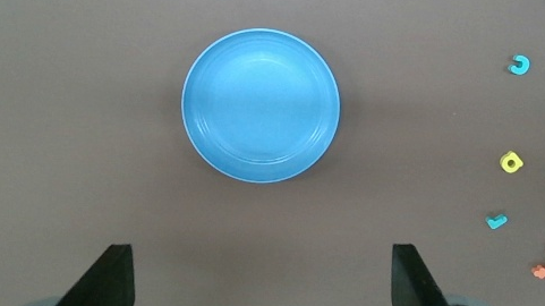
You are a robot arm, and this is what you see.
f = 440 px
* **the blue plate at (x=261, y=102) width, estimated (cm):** 20
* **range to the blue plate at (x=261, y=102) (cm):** 57
